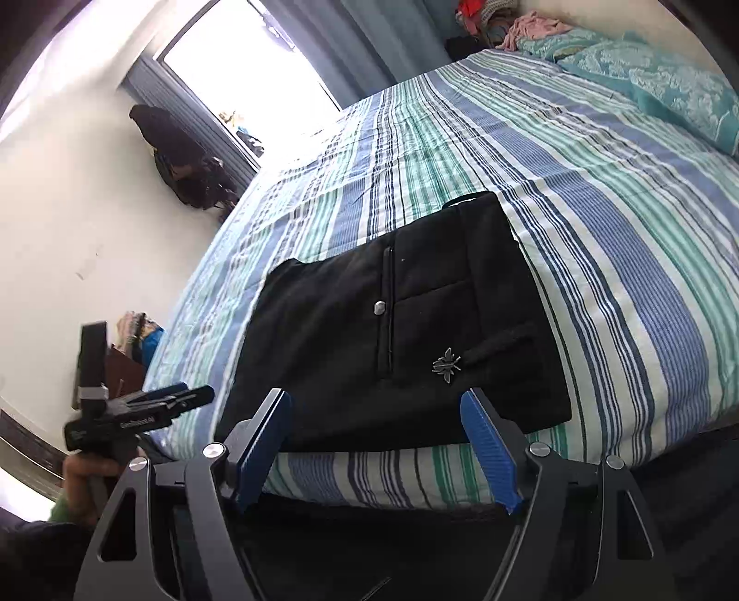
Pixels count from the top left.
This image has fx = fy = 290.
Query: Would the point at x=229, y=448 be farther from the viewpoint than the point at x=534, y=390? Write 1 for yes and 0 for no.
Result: 0
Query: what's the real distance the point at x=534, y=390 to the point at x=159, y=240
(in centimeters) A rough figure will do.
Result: About 256 cm
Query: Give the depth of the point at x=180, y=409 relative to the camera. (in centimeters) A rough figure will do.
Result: About 19 cm
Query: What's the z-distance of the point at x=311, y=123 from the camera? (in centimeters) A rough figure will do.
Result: About 250 cm
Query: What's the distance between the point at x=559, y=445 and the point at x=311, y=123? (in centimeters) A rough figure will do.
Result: About 330 cm
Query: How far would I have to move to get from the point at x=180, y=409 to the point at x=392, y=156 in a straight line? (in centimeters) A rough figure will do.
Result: About 59 cm
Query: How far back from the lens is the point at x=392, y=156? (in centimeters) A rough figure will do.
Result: About 54 cm
